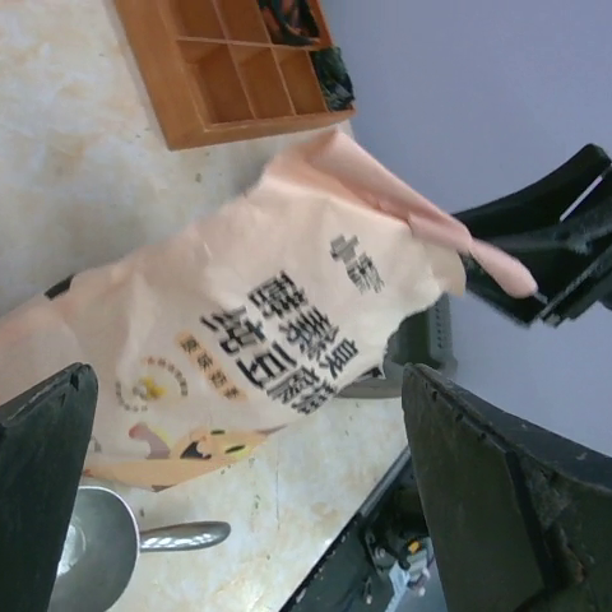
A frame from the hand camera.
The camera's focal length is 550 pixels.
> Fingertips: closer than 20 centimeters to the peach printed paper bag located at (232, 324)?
yes
